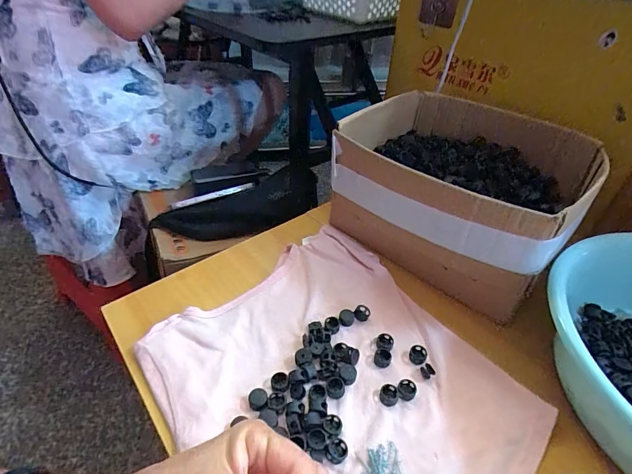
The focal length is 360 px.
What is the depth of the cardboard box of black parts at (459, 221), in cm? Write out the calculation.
Endpoints: (345, 118), (563, 247)
Actual span ≈ 34.0 cm
Apparent span = √((563 - 345)² + (247 - 118)²) = 253 px
Depth = focal length × actual span / apparent span = 360 × 34.0 / 253 = 48.4 cm
